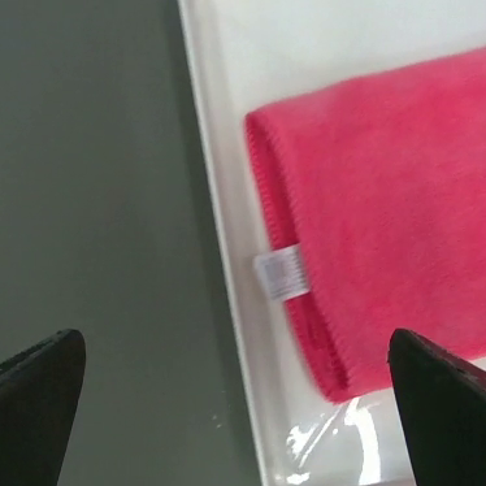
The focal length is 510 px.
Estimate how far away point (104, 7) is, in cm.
30.6
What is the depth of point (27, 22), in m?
0.30
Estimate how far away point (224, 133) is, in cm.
26.6
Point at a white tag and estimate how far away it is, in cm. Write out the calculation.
Pixel: (280, 268)
Endpoints: (274, 250), (288, 299)
Span in the image = sqrt((288 - 274)**2 + (299 - 250)**2) = 51 px
True span ~ 2.5 cm
Depth = focal length * true span / span in the image = 510 * 2.5 / 51 = 25.0 cm
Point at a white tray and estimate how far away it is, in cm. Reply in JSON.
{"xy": [280, 26], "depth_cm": 27.0}
